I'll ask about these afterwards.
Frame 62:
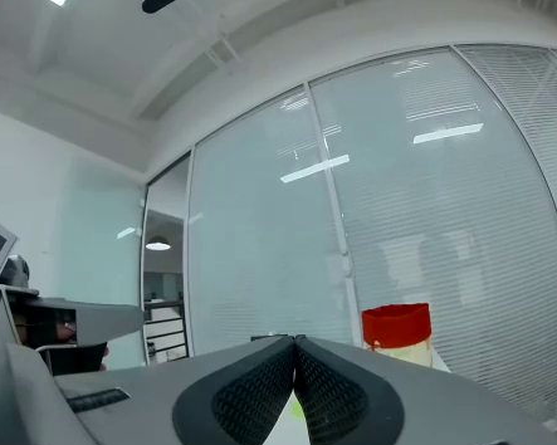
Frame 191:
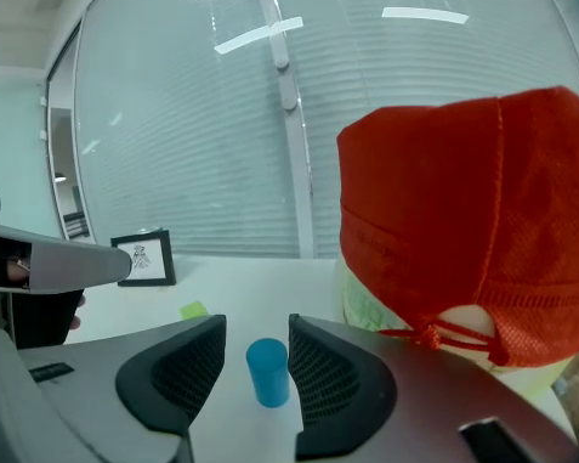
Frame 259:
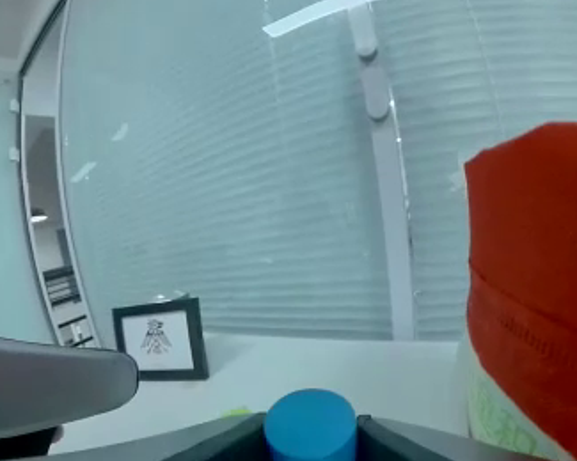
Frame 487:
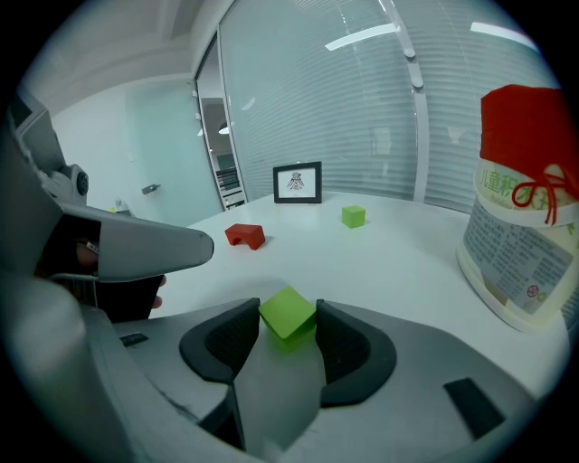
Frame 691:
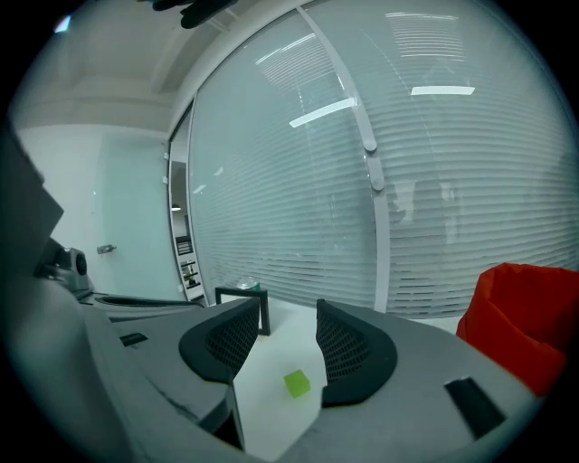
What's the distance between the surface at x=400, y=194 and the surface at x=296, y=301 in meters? My estimate is 0.44 m.
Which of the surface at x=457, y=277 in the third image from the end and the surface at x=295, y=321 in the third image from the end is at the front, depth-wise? Looks like the surface at x=457, y=277 in the third image from the end.
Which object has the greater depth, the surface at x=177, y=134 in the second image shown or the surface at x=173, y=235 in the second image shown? The surface at x=173, y=235 in the second image shown, I'd say.
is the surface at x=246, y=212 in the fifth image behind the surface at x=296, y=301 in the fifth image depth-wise yes
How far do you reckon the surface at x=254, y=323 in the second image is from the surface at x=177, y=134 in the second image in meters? Straight line: 0.50 m.
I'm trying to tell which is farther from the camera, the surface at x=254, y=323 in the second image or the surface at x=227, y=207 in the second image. The surface at x=227, y=207 in the second image is further.
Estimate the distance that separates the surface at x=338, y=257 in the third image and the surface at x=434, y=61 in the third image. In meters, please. The distance is about 0.32 m.
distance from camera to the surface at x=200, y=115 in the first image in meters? Around 1.78 m.
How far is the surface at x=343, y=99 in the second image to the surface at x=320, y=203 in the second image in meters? approx 0.22 m
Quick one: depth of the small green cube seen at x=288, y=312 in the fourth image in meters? Maybe 0.09 m.
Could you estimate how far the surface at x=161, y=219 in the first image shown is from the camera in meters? The depth is 2.43 m.
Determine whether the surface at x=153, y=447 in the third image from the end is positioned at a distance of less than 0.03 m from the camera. no
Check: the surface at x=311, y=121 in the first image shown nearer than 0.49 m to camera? no
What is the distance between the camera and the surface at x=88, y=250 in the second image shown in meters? I'd say 0.07 m.
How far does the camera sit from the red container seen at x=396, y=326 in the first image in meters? 0.33 m from the camera.
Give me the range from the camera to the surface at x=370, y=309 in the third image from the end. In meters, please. I'd estimate 0.40 m.
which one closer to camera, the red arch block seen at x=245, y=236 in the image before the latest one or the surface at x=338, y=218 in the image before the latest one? The red arch block seen at x=245, y=236 in the image before the latest one is nearer.
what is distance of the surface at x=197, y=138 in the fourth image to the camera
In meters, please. Depth: 1.30 m.
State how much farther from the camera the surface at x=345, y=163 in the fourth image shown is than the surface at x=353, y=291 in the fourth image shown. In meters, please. by 0.32 m
